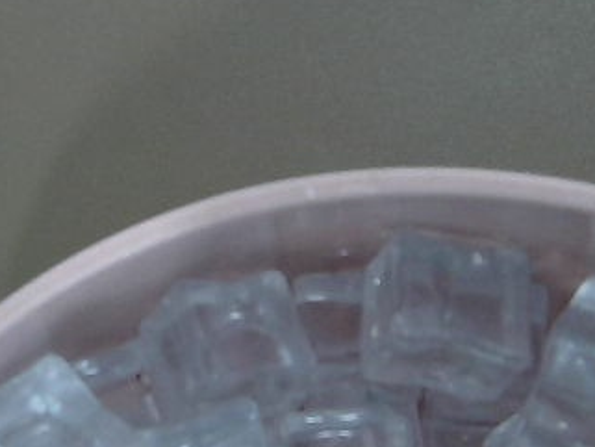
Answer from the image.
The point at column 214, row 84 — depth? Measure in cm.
Somewhere near 21.7 centimeters.

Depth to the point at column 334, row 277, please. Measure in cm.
Its depth is about 18.4 centimeters.

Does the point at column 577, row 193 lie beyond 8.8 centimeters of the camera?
Yes

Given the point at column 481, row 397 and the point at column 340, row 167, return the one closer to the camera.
The point at column 481, row 397, I think.

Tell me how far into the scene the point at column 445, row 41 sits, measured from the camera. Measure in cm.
It's about 21.2 centimeters away.

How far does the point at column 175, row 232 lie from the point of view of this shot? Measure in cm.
About 19.0 centimeters from the camera.

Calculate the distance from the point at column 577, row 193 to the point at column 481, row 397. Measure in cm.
It comes to 6.2 centimeters.

